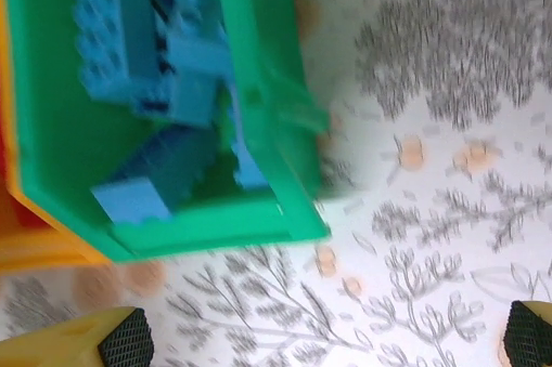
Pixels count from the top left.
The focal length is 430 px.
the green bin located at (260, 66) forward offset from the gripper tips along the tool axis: 0.077 meters
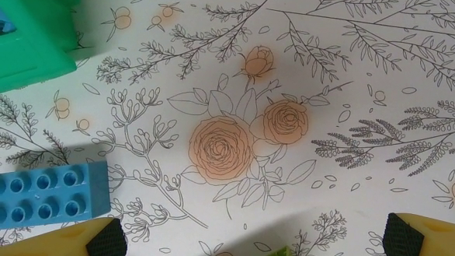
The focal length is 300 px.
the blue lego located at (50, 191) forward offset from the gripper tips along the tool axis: 0.066 meters
